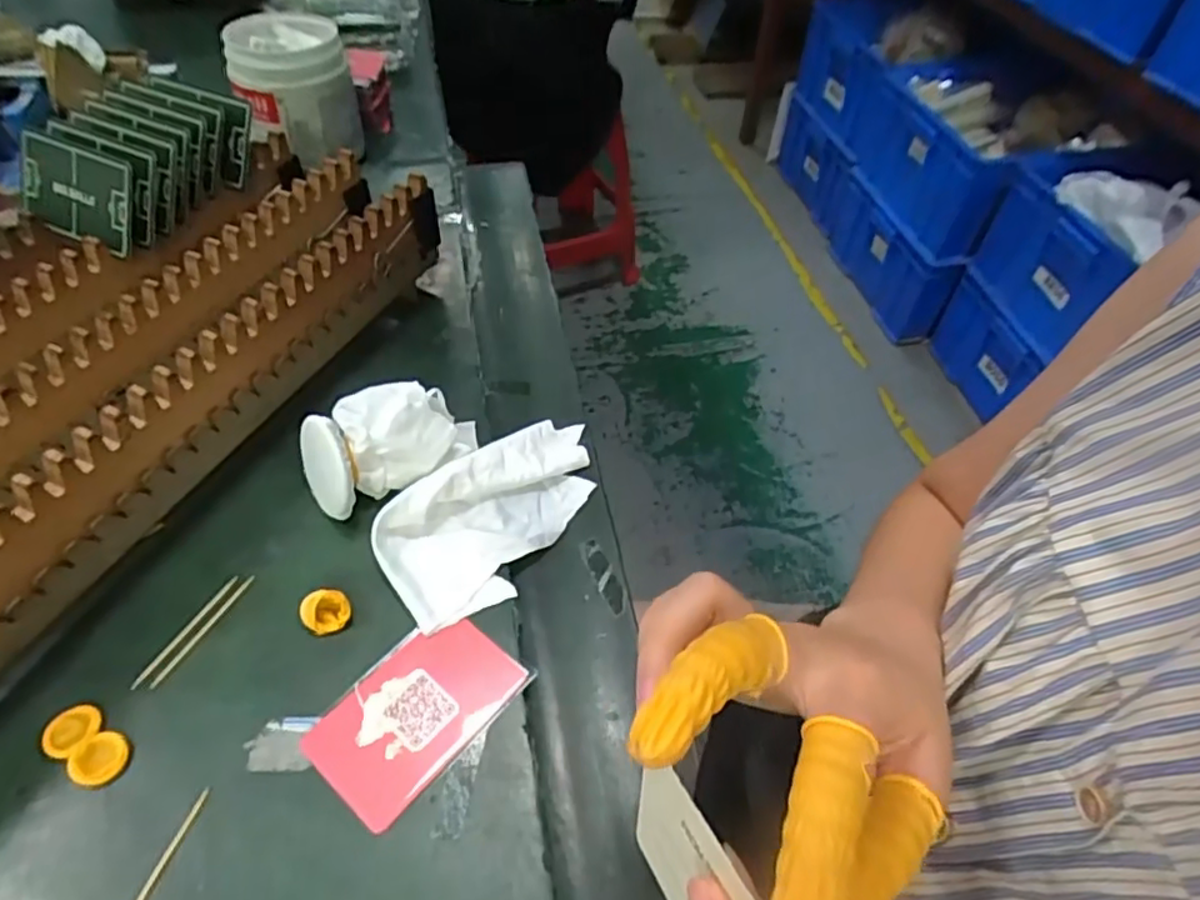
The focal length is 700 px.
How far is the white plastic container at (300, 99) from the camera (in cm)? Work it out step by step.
Edges: (271, 10), (308, 168)
Actual span ≈ 13.9 cm
Span in the image = √((308 - 271)² + (168 - 10)²) = 162 px
Distance = focal length × actual span / span in the image = 700 × 13.9 / 162 = 60.1 cm
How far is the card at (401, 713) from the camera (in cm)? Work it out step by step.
Edges: (337, 794), (492, 639)
Actual span ≈ 9.6 cm
Span in the image = √((492 - 337)² + (794 - 639)²) = 219 px
Distance = focal length × actual span / span in the image = 700 × 9.6 / 219 = 30.7 cm
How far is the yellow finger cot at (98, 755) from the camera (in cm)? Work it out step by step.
Edges: (71, 781), (128, 739)
Actual span ≈ 2.9 cm
Span in the image = √((128 - 71)² + (781 - 739)²) = 71 px
Distance = focal length × actual span / span in the image = 700 × 2.9 / 71 = 28.6 cm
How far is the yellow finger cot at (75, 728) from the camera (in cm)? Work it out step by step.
Edges: (43, 753), (98, 707)
Actual span ≈ 3.0 cm
Span in the image = √((98 - 43)² + (753 - 707)²) = 72 px
Distance = focal length × actual span / span in the image = 700 × 3.0 / 72 = 29.2 cm
